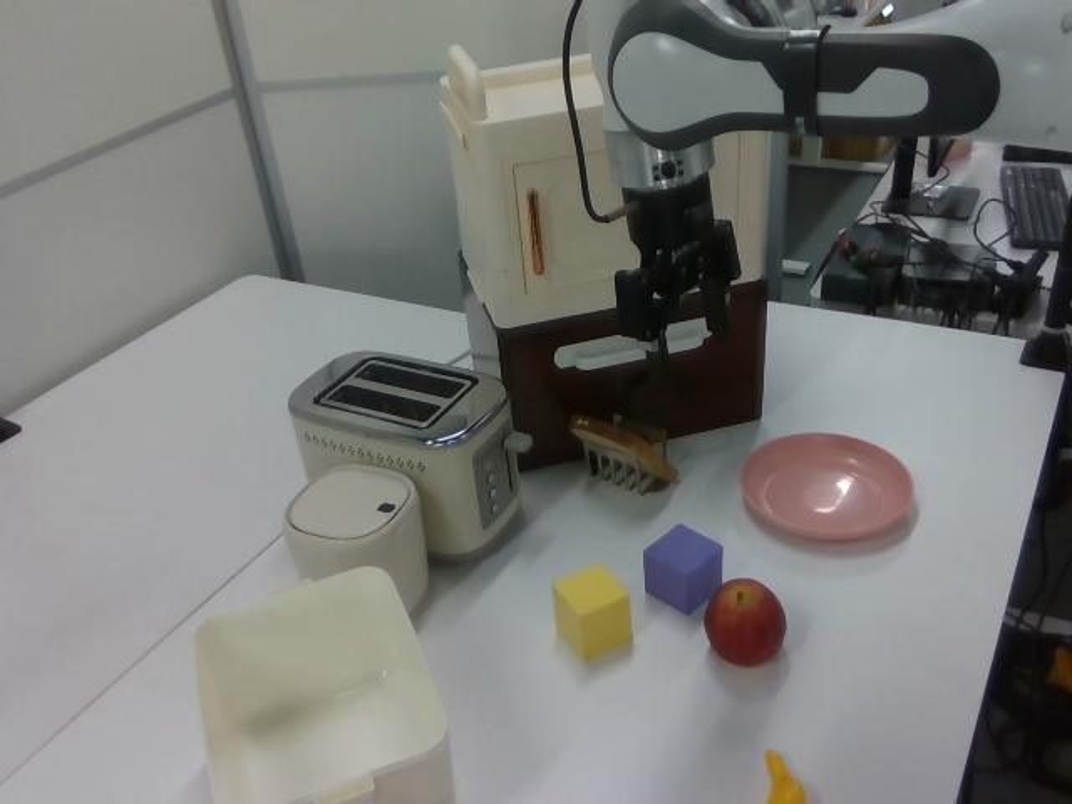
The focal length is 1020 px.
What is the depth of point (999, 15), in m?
0.603
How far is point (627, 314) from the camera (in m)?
0.889
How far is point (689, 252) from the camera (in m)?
0.905
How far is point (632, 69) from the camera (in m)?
0.695
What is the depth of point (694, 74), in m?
0.676
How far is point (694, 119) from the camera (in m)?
0.694
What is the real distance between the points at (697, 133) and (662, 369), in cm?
26.3
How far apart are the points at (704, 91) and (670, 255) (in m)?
0.224
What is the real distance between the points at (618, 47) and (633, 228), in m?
0.203
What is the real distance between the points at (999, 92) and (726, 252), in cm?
35.5
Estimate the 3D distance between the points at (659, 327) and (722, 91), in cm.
26.0
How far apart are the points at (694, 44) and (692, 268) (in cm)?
27.0
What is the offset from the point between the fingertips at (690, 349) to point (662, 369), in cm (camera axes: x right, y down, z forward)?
-3.1, 2.0, -3.7
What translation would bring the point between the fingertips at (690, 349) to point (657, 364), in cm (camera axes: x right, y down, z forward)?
-3.6, 1.6, -4.2
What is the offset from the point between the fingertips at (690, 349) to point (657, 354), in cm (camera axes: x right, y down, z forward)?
-3.7, 0.7, -4.5
